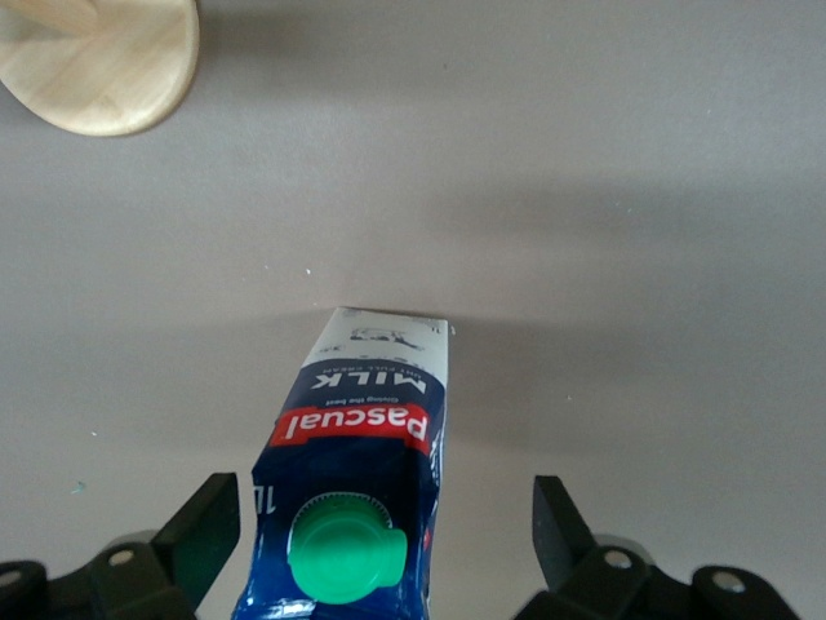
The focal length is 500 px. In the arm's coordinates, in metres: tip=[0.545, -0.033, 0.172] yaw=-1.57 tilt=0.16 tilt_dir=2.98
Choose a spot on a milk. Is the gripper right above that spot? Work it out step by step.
Milk: pixel (363, 441)
Going straight down, the gripper lands at: (385, 504)
Offset right in the image ≈ -0.008 m
Offset up in the image ≈ 0.020 m
Image right, in the arm's axes = (cos(yaw), sin(yaw)) = (cos(-1.57), sin(-1.57)) = (0.001, -1.000)
Image up, in the arm's axes = (-sin(yaw), cos(yaw)) = (1.000, 0.001)
Move = offset right × image right + offset up × image up = -0.008 × (0.001, -1.000) + 0.020 × (1.000, 0.001) = (0.020, 0.008) m
Target = tip + move = (0.545, -0.033) + (0.020, 0.008) = (0.565, -0.025) m
Distance to move = √(0.020² + 0.008²) = 0.022 m
Lined up (within 0.02 m)? 0.022 ≥ 0.02, so no
